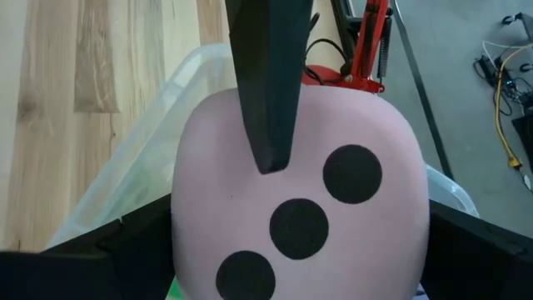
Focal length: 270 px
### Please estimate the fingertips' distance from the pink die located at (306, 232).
3.8 cm

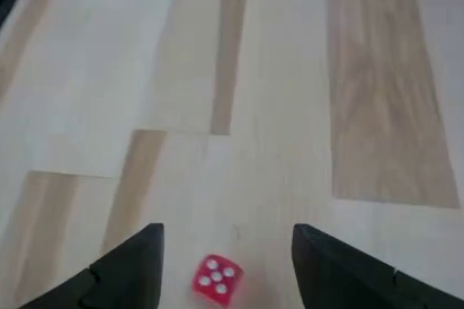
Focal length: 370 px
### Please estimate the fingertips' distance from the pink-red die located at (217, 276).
3.0 cm

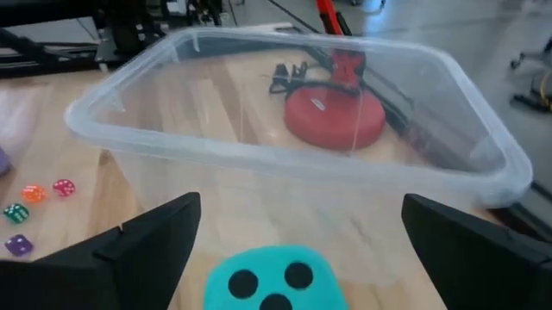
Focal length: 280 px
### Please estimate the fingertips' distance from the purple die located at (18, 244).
28.2 cm

